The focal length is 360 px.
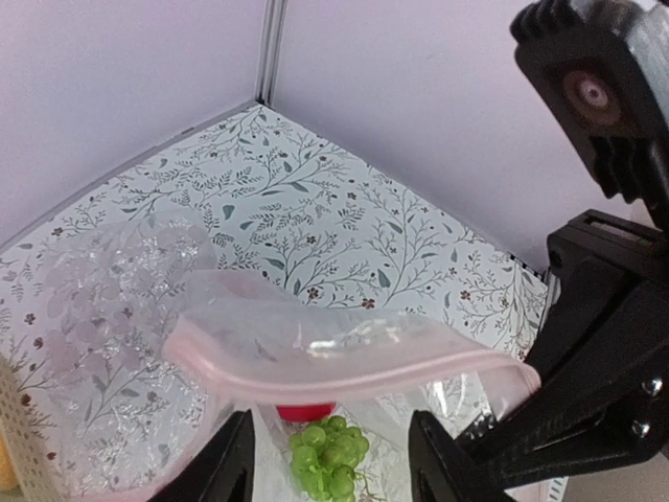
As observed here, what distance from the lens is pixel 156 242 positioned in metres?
0.459

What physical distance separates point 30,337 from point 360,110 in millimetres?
679

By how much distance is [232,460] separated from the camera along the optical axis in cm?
7.0

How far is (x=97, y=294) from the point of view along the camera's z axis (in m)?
0.388

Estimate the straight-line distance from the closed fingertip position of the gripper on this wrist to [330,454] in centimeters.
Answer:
18.8

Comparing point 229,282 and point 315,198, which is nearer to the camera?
point 229,282

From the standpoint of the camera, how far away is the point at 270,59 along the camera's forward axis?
27.88 inches

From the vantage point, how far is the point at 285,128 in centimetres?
69.5

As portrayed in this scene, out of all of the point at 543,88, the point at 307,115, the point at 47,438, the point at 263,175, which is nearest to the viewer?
the point at 543,88

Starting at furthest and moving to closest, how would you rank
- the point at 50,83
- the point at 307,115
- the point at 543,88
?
the point at 307,115 → the point at 50,83 → the point at 543,88

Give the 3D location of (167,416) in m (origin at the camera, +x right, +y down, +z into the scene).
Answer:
(-0.175, 0.182, 0.325)

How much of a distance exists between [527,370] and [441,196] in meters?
0.634

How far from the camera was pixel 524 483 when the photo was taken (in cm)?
8.0

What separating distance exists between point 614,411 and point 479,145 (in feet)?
1.886

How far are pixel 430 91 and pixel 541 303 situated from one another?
422 mm

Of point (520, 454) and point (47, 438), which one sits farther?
point (47, 438)

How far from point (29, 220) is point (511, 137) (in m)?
0.800

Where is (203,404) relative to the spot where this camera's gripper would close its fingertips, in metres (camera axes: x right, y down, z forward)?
(-0.139, 0.119, 0.251)

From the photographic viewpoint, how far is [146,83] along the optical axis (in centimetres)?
50.1

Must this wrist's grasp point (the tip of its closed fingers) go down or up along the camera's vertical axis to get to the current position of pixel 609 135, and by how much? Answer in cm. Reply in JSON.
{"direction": "up", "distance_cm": 7.6}

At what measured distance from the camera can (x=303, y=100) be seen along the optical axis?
0.747 m

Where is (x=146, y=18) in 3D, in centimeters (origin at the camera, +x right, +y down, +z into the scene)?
(-28.2, -34.9, 41.9)

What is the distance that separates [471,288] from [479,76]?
346 millimetres

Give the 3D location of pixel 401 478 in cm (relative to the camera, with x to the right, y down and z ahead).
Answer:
(7.8, 25.7, 33.3)

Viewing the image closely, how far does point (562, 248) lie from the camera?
111 millimetres

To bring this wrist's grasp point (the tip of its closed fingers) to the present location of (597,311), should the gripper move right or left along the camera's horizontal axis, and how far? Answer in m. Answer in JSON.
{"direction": "right", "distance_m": 0.073}

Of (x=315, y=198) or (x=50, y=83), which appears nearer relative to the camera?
(x=50, y=83)
